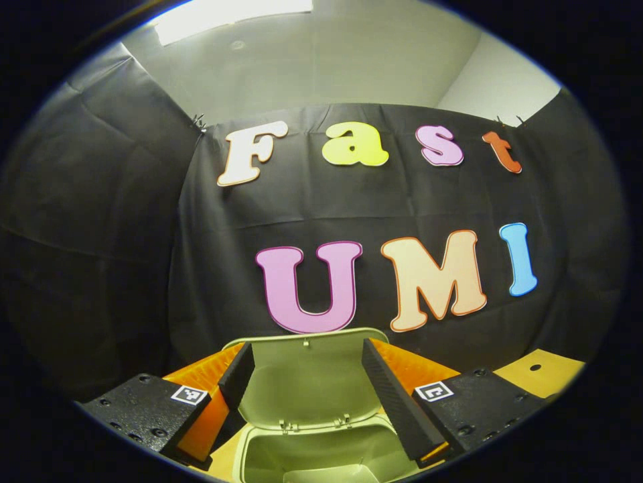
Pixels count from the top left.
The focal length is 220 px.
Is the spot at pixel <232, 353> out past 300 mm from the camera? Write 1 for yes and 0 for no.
0
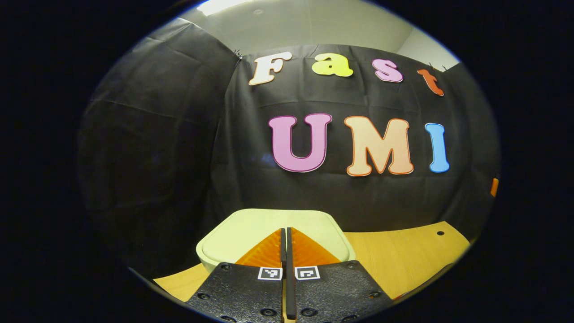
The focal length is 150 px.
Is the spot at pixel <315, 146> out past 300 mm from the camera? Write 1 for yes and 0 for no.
1
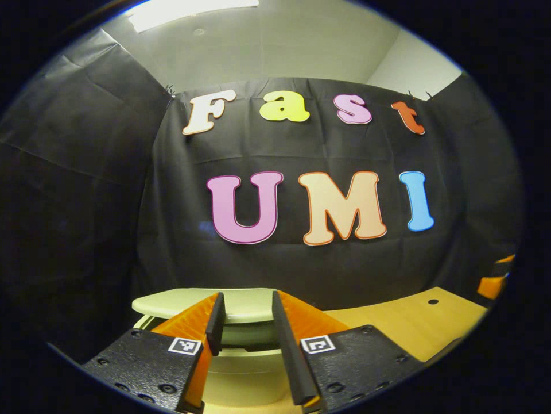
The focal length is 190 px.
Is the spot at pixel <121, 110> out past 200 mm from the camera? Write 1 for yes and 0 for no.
1
